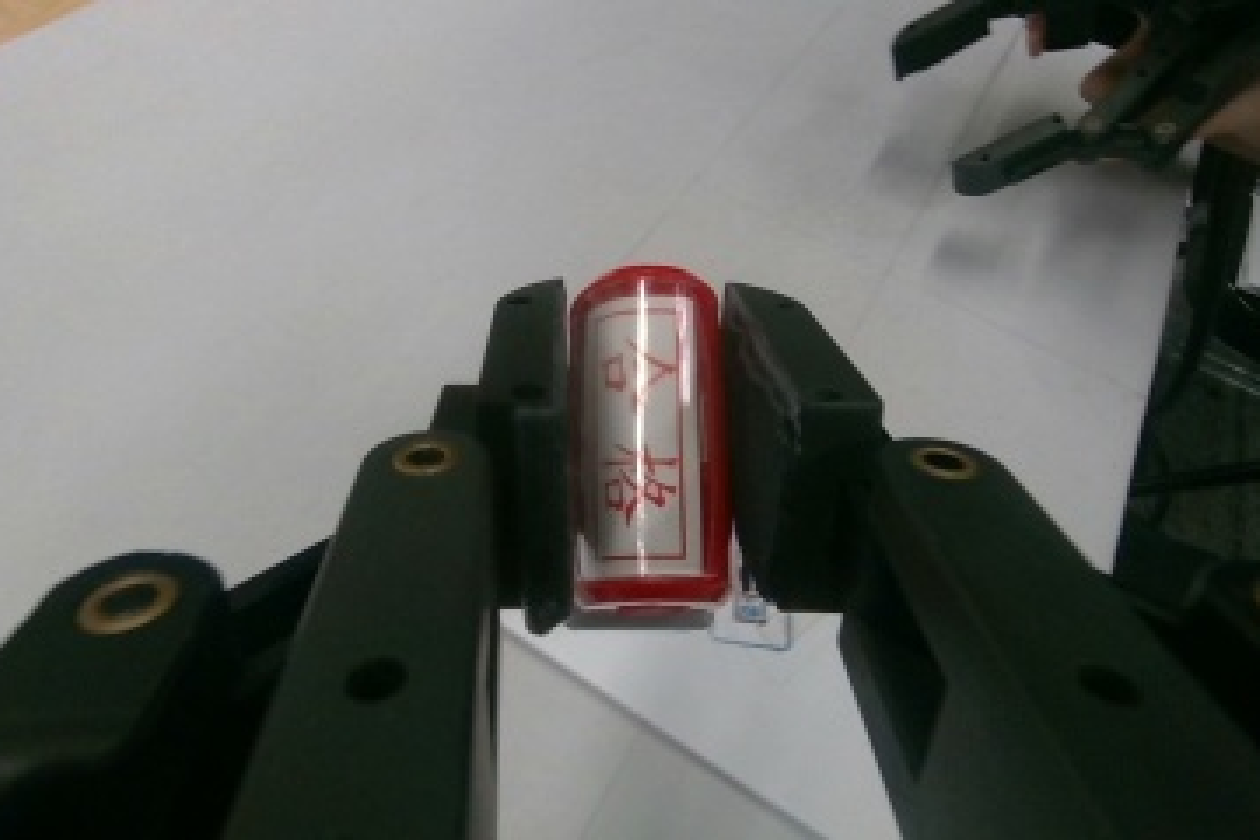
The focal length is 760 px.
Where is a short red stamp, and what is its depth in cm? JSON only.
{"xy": [645, 439], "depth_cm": 10.2}
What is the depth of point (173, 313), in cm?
27.0
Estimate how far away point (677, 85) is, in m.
0.373
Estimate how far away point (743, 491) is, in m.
0.101
